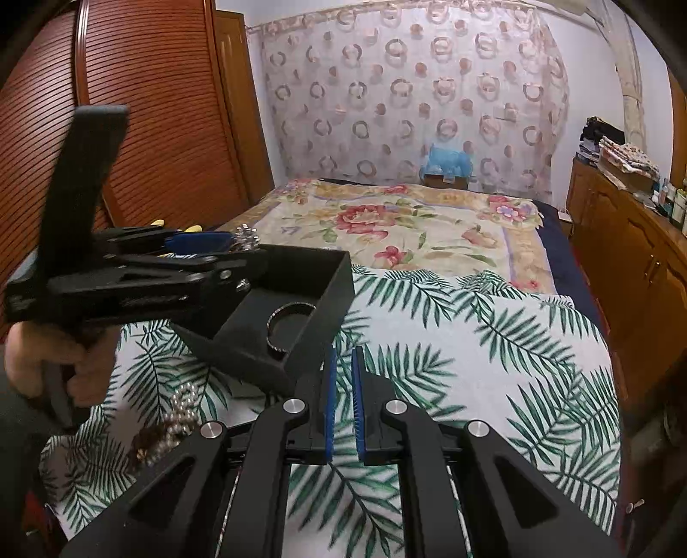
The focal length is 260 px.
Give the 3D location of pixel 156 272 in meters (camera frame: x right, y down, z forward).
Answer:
(-0.087, -0.008, 0.101)

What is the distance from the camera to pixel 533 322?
0.699 ft

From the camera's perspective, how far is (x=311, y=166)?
2.100m

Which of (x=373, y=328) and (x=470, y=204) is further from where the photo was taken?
(x=470, y=204)

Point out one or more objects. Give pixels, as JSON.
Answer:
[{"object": "bangle", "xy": [285, 328]}]

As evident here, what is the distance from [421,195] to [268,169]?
1595 mm

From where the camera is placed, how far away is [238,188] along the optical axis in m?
1.259

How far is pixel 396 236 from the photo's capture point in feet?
3.034

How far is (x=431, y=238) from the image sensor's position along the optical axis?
35.22 inches

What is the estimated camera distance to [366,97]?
5.104ft

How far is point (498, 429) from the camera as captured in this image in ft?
0.490

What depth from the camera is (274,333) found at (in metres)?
0.254

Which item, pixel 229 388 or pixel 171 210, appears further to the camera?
pixel 171 210

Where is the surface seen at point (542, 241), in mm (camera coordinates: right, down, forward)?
(785, -190, 806)

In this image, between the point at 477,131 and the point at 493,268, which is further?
the point at 477,131

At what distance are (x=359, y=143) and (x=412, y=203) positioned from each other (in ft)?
3.408

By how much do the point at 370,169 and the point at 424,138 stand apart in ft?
1.656

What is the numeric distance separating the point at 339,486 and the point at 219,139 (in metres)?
1.398
